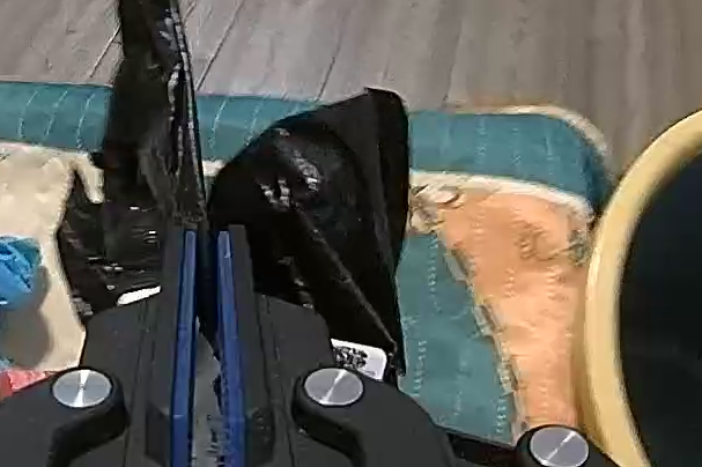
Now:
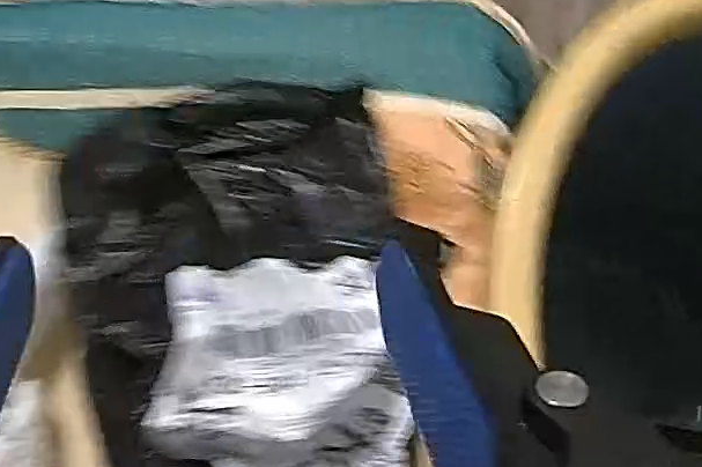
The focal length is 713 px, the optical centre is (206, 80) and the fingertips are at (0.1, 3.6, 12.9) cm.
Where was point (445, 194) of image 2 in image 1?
[547, 262]
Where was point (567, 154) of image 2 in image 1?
[637, 234]
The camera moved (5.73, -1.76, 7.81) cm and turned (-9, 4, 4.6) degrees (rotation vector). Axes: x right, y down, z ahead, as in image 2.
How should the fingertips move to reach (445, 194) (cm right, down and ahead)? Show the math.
Same point in image 1: (547, 262)
Lens distortion: too large to triangulate
Depth by eye ≈ 22.6 cm
Right of the camera ≈ 8.0 cm
Down from the camera ≈ 3.8 cm
Offset = (right, down, depth) - fingertips = (8.0, 3.8, 22.6) - (0.1, 3.6, 12.9) = (7.9, 0.2, 9.7) cm
Between the fingers? no
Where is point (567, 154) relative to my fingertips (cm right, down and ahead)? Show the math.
Same point in image 1: (637, 234)
Lens distortion: too large to triangulate
Depth by eye ≈ 20.9 cm
Right of the camera ≈ 11.7 cm
Down from the camera ≈ 2.4 cm
Offset = (right, down, depth) - fingertips = (11.7, 2.4, 20.9) - (0.1, 3.6, 12.9) = (11.6, -1.2, 8.0) cm
Between the fingers? no
